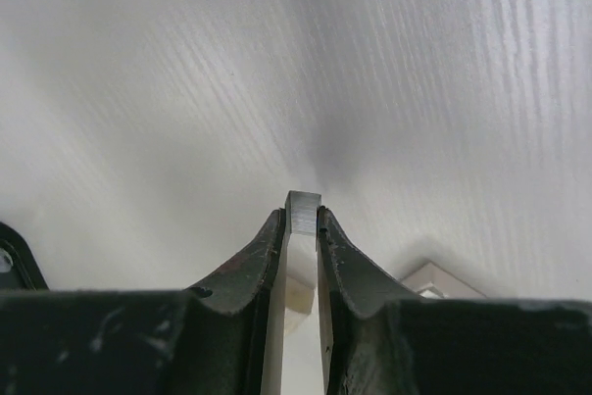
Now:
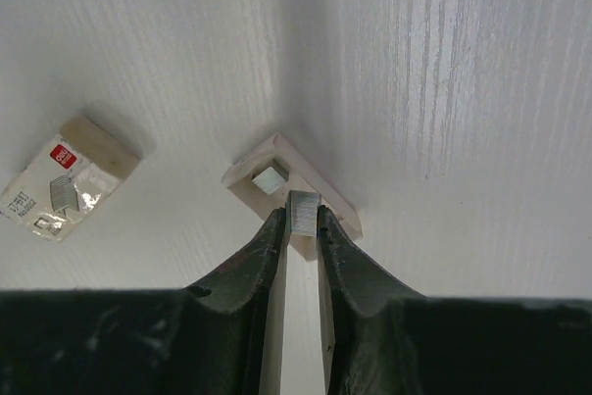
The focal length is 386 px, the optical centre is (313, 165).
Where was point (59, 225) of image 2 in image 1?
hidden
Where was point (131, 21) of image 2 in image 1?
hidden
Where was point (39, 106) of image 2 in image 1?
hidden
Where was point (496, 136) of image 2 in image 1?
out of view
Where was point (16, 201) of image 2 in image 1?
hidden
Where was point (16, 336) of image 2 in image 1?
on the gripper
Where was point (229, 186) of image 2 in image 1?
hidden
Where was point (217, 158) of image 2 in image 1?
hidden
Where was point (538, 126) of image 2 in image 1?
out of view
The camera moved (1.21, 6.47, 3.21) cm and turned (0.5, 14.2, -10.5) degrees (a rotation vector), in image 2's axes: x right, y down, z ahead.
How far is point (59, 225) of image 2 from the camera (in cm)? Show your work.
Match in image 1: hidden, so can't triangulate
Depth ~ 16.7 cm
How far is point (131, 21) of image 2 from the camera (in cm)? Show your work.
Match in image 1: hidden, so can't triangulate
Depth ~ 13.6 cm
